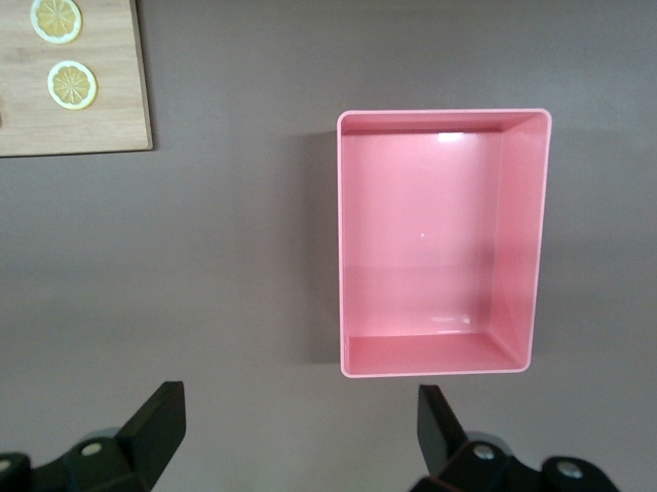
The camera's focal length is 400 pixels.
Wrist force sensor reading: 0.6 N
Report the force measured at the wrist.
0.6 N
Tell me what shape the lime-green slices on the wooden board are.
The slices on the board are round, but they are yellow with pale rims rather than lime green.
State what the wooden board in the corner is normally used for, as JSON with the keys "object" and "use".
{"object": "wooden board", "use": "cutting or serving food"}
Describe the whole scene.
An empty pink rectangular container sits on a plain grey surface, right of centre. Part of a light wooden board with round lemon slices on it shows in the top left corner. Two black gripper fingers reach in from the bottom edge.
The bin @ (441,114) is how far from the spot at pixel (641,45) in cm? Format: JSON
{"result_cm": 31.7}
